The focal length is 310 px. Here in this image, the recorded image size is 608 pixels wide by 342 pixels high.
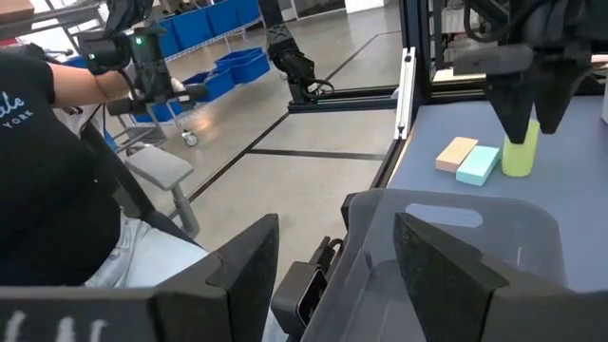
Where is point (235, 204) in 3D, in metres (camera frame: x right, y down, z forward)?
(-0.428, 0.200, 1.891)

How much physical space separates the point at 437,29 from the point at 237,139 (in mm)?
1808

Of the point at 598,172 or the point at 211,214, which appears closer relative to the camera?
the point at 598,172

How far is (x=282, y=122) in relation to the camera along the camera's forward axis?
2.759m

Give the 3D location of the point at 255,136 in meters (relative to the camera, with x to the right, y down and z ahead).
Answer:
(-0.430, -0.312, 2.663)

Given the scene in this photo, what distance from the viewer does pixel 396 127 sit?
1.569 ft

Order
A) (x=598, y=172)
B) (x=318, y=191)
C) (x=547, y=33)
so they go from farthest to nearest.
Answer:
(x=318, y=191), (x=598, y=172), (x=547, y=33)

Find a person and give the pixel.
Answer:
[47,171]

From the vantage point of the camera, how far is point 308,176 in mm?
1934

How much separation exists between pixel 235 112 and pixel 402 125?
3059mm

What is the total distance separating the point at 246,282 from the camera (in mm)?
67

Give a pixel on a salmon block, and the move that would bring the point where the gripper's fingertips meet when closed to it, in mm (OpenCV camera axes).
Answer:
[456, 151], offset (180, -45, 274)

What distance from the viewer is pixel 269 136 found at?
258.2 centimetres

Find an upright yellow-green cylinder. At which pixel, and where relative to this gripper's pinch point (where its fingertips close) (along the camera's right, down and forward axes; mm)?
(520, 156), offset (219, -36, 214)

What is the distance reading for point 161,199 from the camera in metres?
2.077

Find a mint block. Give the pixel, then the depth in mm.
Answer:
(479,163), 351 mm

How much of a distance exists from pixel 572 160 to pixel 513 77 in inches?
5.63

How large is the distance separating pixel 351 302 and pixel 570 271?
17.4 centimetres

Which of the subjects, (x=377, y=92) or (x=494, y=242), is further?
(x=377, y=92)

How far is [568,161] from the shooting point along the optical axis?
33.6 cm

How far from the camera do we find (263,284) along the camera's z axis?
0.082 m
